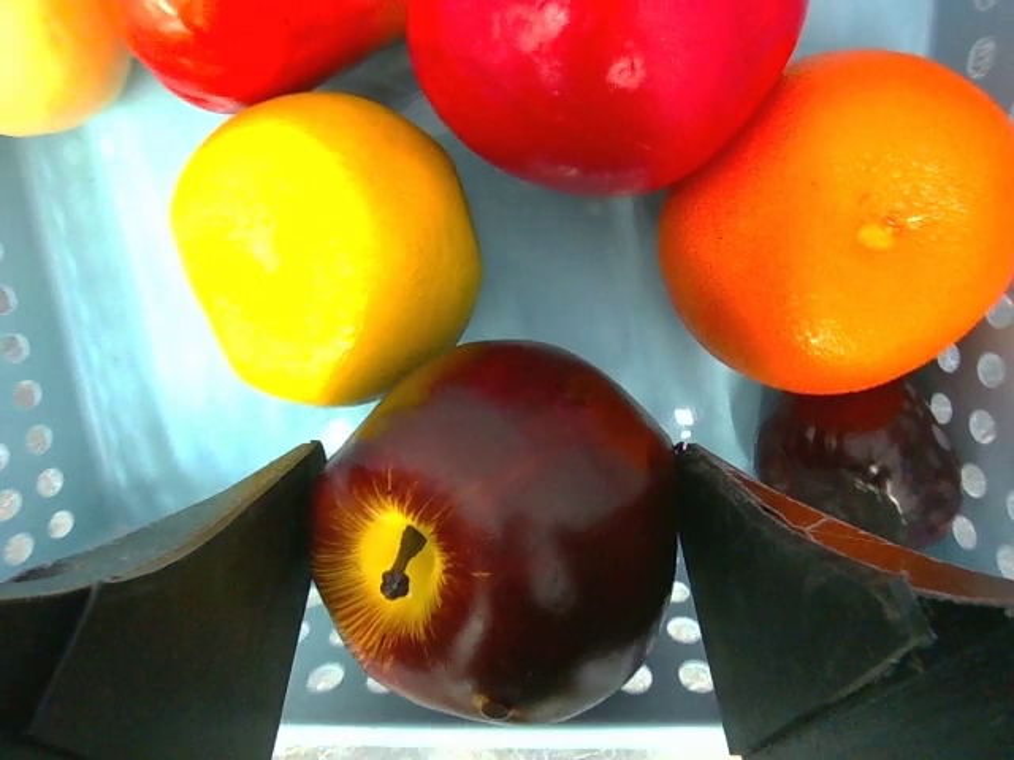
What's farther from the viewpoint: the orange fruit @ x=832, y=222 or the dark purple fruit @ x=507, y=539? orange fruit
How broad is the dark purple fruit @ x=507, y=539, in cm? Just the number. 7.0
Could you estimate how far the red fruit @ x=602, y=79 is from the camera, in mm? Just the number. 109
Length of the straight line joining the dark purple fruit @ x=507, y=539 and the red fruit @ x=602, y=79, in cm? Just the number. 8.1
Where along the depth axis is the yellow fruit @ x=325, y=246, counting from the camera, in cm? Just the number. 13.0
